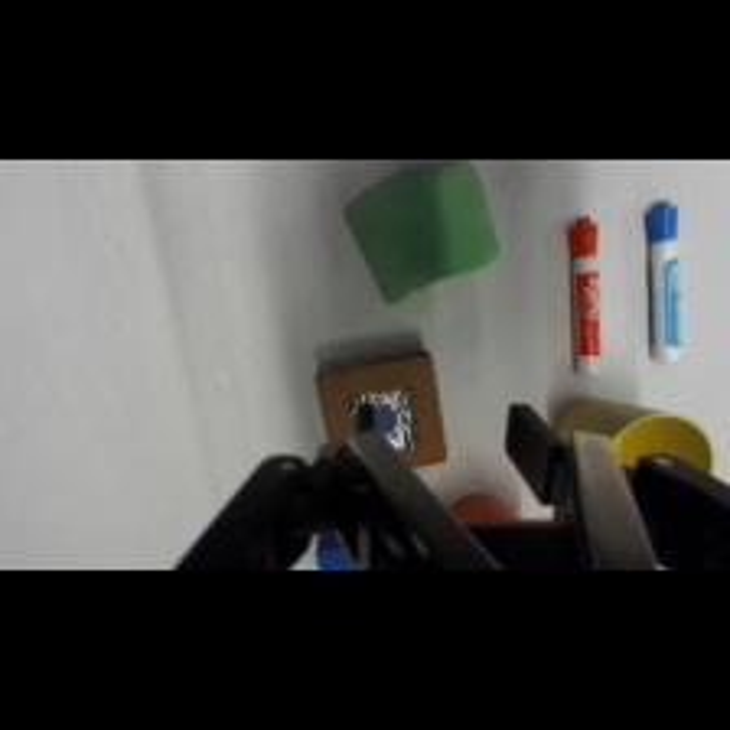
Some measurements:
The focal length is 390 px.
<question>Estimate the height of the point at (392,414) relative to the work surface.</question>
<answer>~39 mm</answer>
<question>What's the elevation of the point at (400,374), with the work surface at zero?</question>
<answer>~40 mm</answer>
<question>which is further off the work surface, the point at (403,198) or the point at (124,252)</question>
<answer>the point at (403,198)</answer>
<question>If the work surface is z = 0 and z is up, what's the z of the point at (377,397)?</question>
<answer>~39 mm</answer>
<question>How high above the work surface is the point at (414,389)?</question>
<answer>~39 mm</answer>
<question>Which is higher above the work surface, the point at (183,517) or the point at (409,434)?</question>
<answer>the point at (409,434)</answer>
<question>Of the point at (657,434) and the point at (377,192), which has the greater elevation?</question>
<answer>the point at (657,434)</answer>
